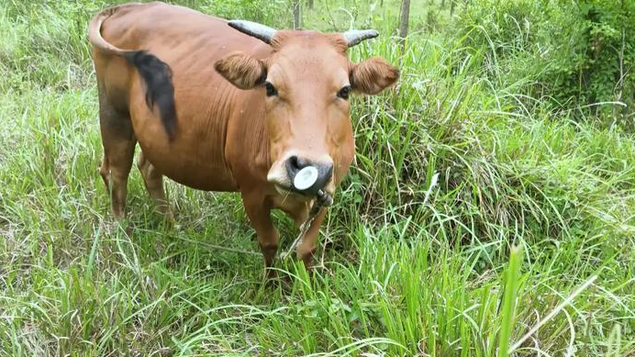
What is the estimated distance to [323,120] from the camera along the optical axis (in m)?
2.20

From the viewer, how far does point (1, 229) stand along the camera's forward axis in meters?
3.28

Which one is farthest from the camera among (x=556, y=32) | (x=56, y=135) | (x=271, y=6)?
(x=271, y=6)

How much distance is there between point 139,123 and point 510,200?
2304 mm

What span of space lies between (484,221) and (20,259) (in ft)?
8.60

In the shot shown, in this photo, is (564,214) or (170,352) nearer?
(170,352)

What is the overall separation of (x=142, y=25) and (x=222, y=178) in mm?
1125

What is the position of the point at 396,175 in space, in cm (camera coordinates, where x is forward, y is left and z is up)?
(323, -49, 2)

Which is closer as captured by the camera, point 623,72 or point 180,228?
point 180,228

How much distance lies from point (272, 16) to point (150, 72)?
5.34 m

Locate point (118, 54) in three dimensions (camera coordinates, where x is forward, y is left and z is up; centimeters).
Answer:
(317, 117, 73)

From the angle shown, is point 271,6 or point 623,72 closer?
point 623,72

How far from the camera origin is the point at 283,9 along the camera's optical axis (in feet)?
28.4

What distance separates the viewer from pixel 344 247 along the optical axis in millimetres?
3201

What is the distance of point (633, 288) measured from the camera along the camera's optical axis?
2457mm

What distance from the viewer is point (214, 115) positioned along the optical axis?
2.97 metres

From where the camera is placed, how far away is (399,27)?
5031mm

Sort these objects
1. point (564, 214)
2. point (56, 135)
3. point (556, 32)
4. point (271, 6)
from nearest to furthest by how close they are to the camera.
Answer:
point (564, 214) → point (56, 135) → point (556, 32) → point (271, 6)

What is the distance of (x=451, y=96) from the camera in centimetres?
360

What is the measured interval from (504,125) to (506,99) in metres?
1.02

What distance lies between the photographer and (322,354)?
2009mm

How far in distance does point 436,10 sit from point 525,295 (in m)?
11.5

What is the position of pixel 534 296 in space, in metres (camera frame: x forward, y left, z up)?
(2.10, -0.88, -0.48)
